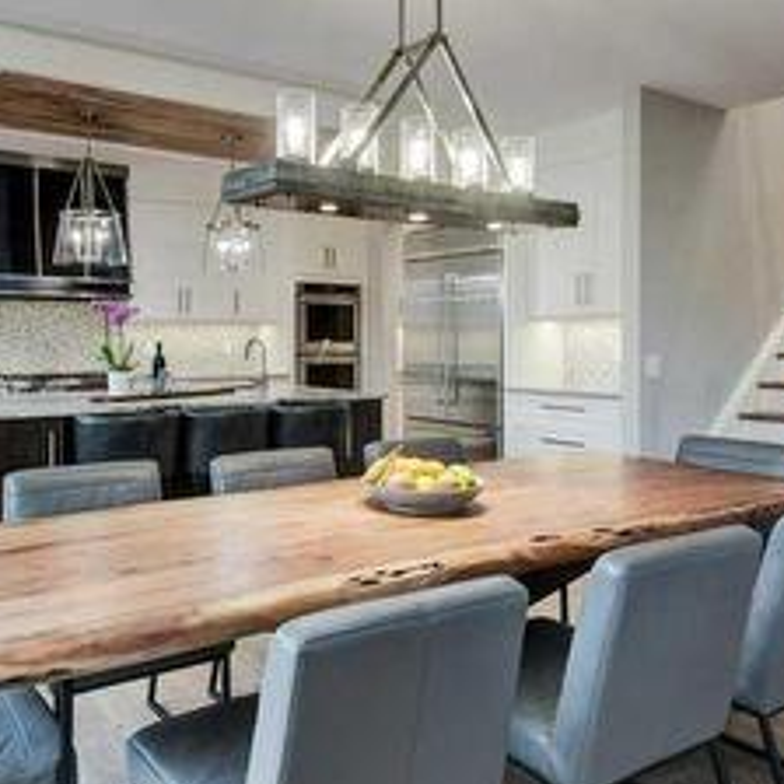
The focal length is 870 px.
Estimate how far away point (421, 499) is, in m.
2.31
